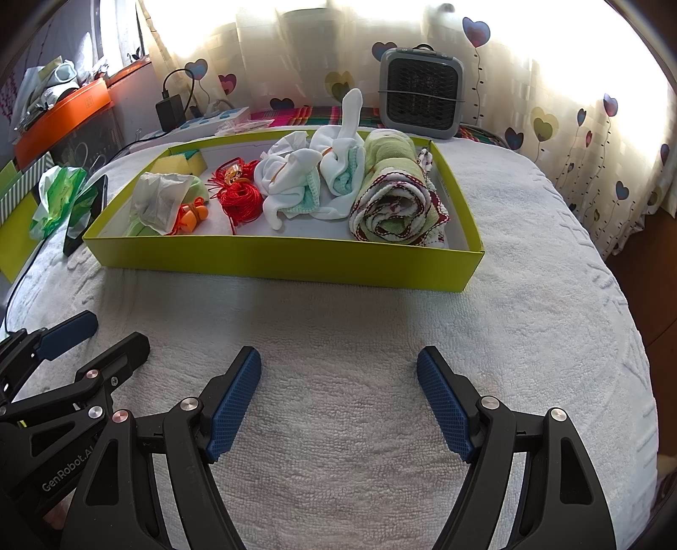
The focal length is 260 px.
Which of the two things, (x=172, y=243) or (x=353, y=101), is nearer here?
(x=172, y=243)

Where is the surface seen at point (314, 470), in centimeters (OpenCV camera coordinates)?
(-0.9, 7.7, 8.8)

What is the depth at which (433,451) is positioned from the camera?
90 mm

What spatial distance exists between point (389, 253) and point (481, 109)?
1.644 ft

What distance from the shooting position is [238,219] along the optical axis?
16.2 cm

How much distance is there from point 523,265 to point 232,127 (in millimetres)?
373

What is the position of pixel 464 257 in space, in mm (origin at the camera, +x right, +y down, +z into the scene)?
(61, -13, 114)

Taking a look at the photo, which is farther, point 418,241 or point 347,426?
point 418,241

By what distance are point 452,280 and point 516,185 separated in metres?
0.186

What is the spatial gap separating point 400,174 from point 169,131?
477 millimetres

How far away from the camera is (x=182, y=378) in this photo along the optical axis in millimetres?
112

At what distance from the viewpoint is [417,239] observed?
138mm

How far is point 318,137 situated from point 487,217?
154 millimetres

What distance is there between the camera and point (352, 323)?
12.9 centimetres

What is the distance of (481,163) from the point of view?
0.240 metres

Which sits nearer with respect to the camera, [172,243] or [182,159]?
[172,243]

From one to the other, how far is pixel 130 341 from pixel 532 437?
17.8 cm

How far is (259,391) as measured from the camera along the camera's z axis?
0.359 feet

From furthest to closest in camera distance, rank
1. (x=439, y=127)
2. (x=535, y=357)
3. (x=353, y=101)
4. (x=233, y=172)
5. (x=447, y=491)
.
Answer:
(x=439, y=127) → (x=233, y=172) → (x=353, y=101) → (x=535, y=357) → (x=447, y=491)

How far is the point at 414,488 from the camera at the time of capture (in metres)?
0.080

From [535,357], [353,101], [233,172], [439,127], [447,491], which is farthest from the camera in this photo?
[439,127]

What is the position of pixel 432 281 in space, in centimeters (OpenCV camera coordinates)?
(5.1, -0.2, 13.1)

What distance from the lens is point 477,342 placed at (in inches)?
4.72
